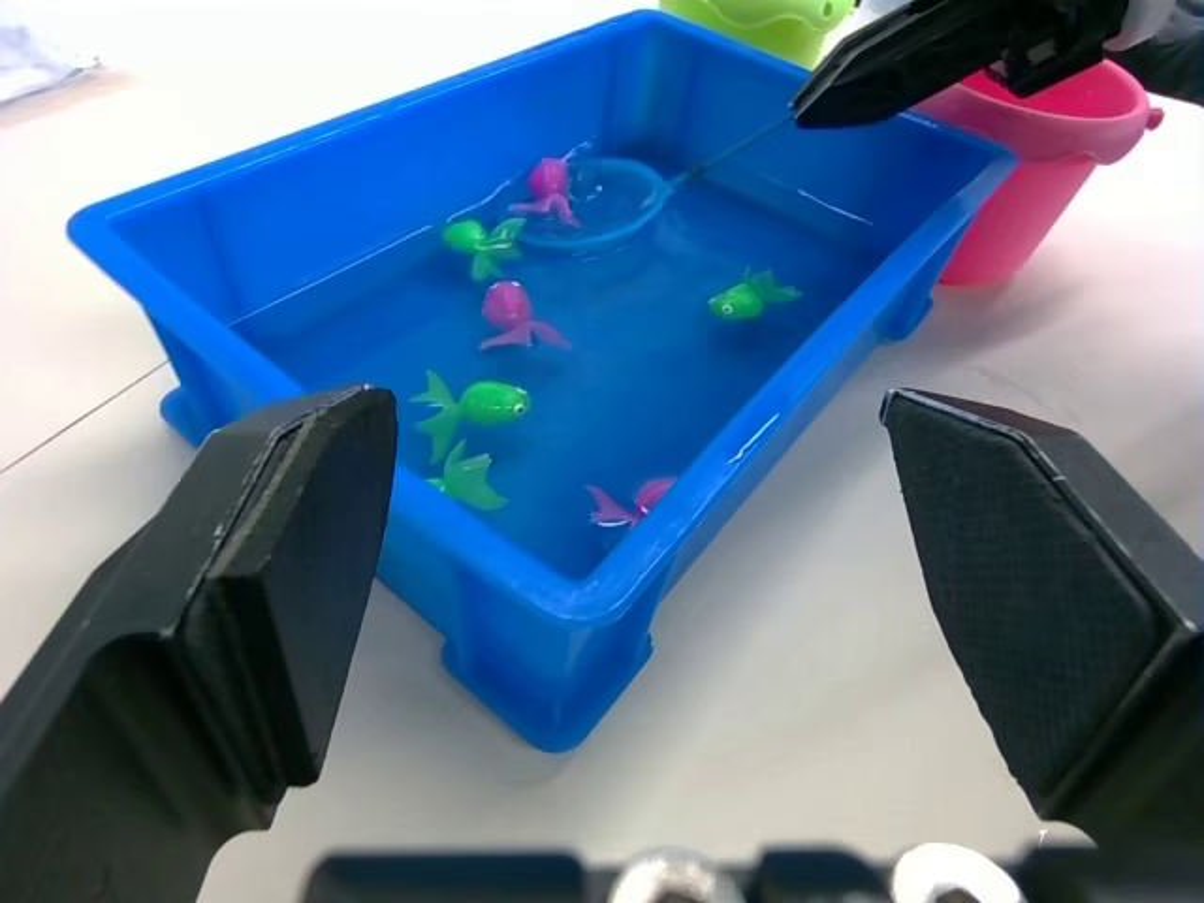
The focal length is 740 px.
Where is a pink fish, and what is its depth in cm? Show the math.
Position in the image: (508, 309)
Endpoints: (524, 288), (525, 344)
Apparent size = sqrt((525 - 524)^2 + (344 - 288)^2) = 56 px
True size ≈ 2.1 cm
Depth = focal length * true size / apparent size = 740 * 2.1 / 56 = 27.8 cm
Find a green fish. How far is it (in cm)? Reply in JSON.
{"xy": [486, 403], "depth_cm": 23.9}
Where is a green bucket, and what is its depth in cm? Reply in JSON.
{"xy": [787, 29], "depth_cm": 35.3}
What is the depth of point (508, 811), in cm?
17.8
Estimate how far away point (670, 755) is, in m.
0.190
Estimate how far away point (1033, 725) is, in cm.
6.9
